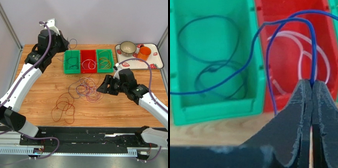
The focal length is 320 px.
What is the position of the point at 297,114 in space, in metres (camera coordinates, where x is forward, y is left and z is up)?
(0.101, -0.014, -0.010)

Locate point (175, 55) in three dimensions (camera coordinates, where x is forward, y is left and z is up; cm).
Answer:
(43.0, 9.7, 3.7)

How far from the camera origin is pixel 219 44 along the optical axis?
52.5 centimetres

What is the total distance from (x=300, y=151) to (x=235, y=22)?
475 mm

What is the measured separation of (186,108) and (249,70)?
0.108m

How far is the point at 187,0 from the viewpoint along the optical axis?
47.2 centimetres

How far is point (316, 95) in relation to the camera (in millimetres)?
121

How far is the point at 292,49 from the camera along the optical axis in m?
0.548

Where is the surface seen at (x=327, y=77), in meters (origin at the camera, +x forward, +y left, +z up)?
(0.506, -0.118, 0.010)

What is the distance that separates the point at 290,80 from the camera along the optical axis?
0.533m

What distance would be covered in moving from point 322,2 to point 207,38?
7.50 inches

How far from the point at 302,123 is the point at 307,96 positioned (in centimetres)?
2.7

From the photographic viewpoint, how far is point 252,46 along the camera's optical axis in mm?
459

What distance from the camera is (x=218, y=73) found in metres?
0.513

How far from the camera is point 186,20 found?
0.522m

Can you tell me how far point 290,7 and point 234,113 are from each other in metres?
0.199

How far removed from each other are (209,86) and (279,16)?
168mm

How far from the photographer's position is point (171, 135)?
0.483 meters
